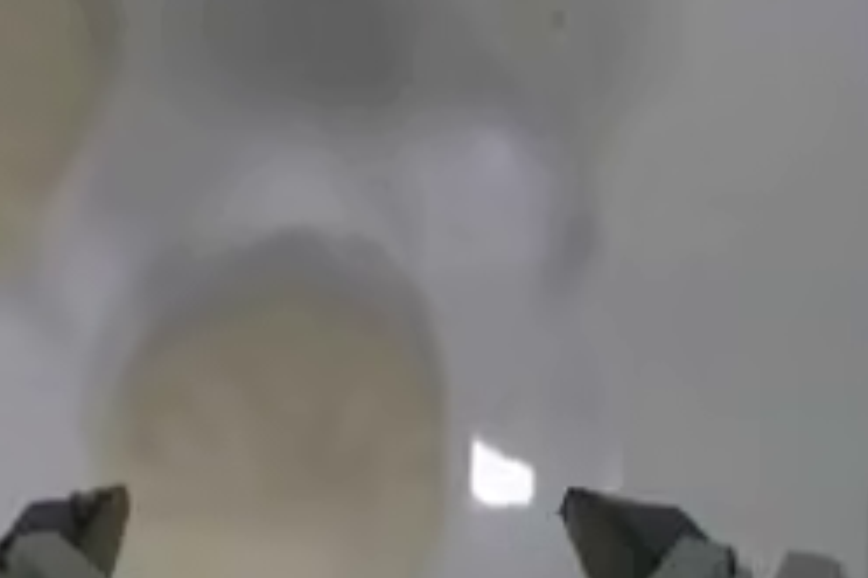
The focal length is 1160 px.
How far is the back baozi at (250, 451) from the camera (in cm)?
28.7
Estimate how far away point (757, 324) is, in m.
0.32
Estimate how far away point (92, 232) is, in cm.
26.2
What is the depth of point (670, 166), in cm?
31.2
